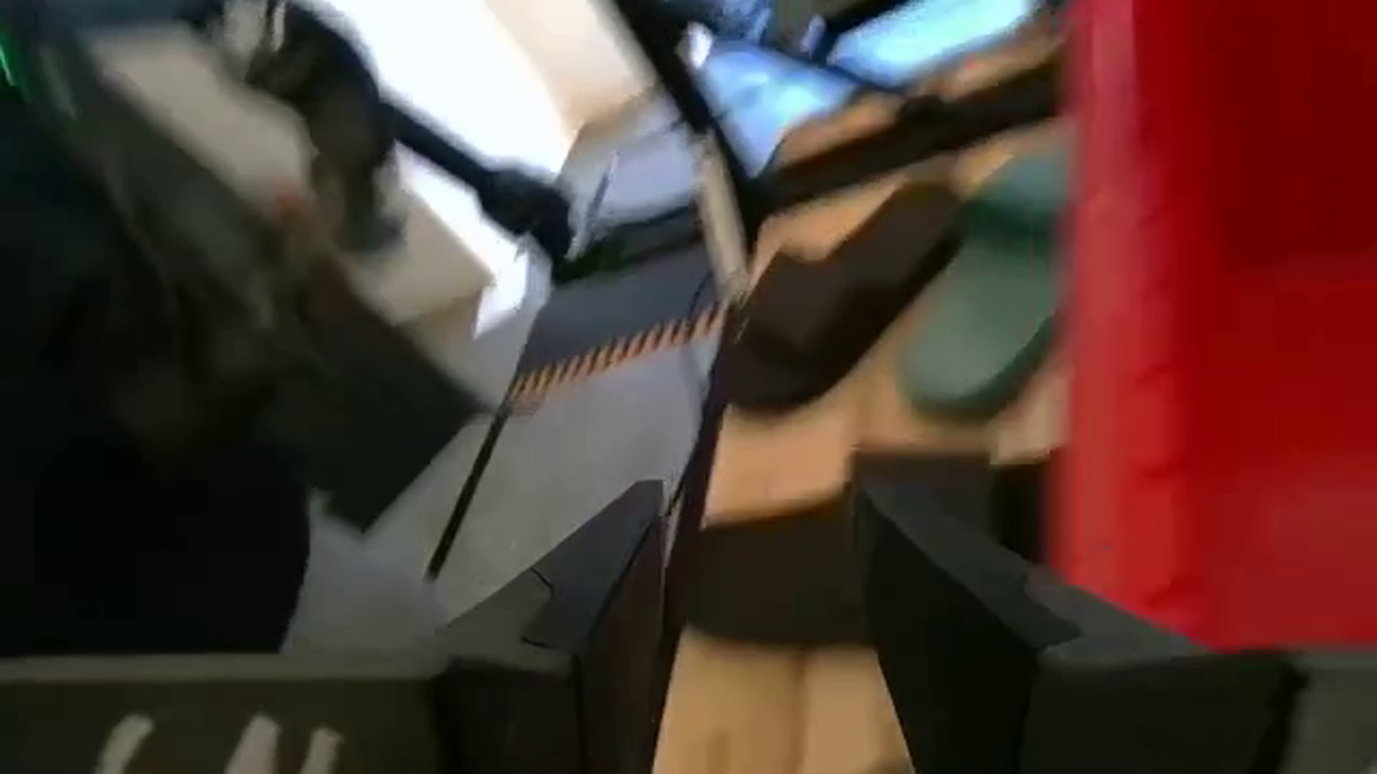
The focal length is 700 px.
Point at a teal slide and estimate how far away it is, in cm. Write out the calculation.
Pixel: (973, 355)
Endpoints: (946, 418), (1064, 143)
Size in pixels = √((1064 − 946)² + (418 − 143)²) = 299 px
Real size ≈ 20.8 cm
Depth = focal length × real size / size in pixels = 700 × 20.8 / 299 = 48.7 cm
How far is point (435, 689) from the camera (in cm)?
3.5
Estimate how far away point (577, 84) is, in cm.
347.0
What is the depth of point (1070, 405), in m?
0.200
